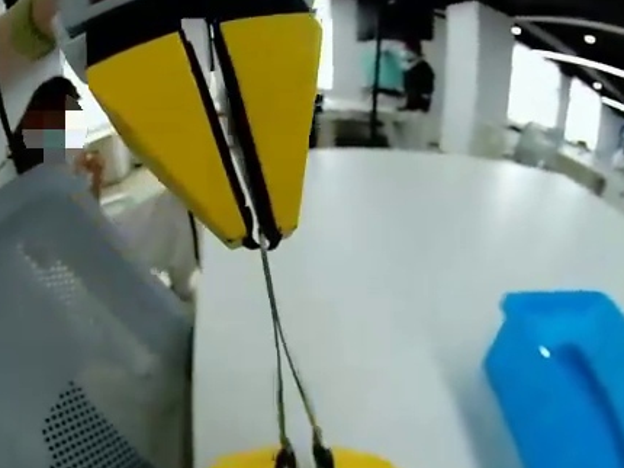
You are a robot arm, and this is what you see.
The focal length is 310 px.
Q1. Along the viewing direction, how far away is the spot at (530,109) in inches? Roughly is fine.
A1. Approx. 142 inches.

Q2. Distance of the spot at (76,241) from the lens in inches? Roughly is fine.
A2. Approx. 6 inches.

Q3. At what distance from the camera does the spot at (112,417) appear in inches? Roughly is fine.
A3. Approx. 5 inches.

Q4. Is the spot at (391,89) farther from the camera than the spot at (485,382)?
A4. Yes.

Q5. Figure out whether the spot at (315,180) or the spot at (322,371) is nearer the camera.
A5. The spot at (322,371).

